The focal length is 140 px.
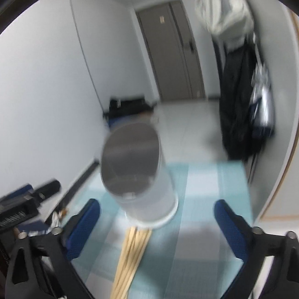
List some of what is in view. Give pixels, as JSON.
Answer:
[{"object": "holder", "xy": [140, 174]}]

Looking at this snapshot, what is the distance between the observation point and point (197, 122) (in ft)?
5.215

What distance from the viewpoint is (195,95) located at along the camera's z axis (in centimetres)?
233.8

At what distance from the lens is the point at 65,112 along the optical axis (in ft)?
3.377

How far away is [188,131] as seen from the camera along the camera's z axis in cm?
144.5

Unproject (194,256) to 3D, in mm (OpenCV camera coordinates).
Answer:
(70, 171, 171)

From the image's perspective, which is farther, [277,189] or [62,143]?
[62,143]

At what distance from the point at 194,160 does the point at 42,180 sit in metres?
1.176

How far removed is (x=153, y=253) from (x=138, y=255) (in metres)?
0.026

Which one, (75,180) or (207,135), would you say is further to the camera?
(207,135)

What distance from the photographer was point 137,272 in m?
0.168

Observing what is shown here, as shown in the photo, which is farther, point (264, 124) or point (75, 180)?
point (75, 180)

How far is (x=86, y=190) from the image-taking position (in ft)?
1.302

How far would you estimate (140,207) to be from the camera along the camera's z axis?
20.2 centimetres

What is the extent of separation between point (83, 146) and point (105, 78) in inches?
32.73

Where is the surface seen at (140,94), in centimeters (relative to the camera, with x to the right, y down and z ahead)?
(-15.0, -88.9, 217.1)

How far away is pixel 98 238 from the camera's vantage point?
0.802ft

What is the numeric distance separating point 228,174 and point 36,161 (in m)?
1.139
